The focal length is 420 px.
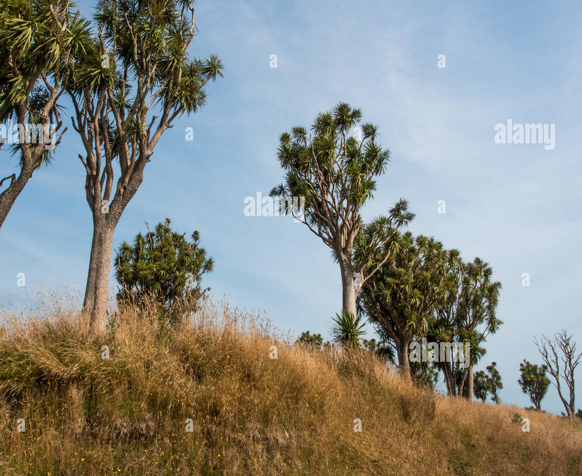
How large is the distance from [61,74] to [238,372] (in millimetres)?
12364

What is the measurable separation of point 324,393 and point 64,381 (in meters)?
5.00

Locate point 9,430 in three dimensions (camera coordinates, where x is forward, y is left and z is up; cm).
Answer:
(624, 425, -290)

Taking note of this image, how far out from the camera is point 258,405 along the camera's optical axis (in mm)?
7744

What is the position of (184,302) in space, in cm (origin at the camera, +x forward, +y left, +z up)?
(1011, 256, -155)

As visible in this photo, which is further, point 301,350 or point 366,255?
point 366,255

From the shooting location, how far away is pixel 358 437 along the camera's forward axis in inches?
310

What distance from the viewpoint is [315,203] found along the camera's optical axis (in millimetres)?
22663

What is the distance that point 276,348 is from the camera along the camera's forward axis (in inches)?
383

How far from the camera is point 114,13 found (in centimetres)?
1511

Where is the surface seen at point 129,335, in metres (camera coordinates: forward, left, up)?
(8.44, 3.27, -1.97)

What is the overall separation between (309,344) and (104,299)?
21.8 ft

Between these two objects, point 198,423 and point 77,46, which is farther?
point 77,46

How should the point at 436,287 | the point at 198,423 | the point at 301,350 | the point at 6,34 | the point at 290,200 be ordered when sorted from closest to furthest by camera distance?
the point at 198,423 < the point at 301,350 < the point at 6,34 < the point at 290,200 < the point at 436,287

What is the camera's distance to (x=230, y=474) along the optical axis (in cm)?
625

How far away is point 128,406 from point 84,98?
11.5 m

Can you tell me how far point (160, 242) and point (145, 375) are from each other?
2442cm

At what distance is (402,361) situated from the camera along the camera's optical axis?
88.0 feet

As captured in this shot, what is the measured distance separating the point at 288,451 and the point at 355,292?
15973 millimetres

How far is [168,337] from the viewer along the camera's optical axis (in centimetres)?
909

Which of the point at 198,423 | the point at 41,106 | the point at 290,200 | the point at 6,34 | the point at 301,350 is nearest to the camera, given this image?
the point at 198,423

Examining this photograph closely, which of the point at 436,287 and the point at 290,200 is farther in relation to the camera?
the point at 436,287

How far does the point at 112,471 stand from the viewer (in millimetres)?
5940
